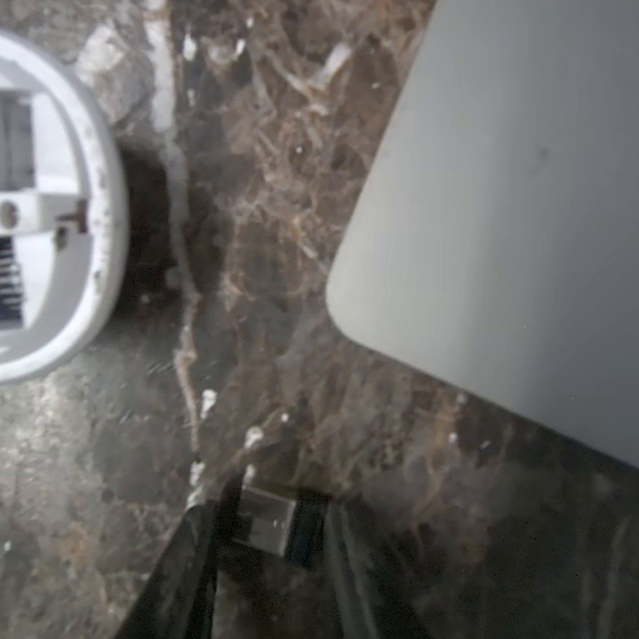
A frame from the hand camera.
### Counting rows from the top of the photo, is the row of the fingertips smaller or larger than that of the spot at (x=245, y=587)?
smaller

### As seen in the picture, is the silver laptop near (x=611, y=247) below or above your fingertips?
above

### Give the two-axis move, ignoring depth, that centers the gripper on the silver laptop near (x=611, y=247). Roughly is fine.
right: 70 mm, then up: 54 mm

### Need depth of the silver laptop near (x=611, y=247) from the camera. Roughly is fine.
86 mm

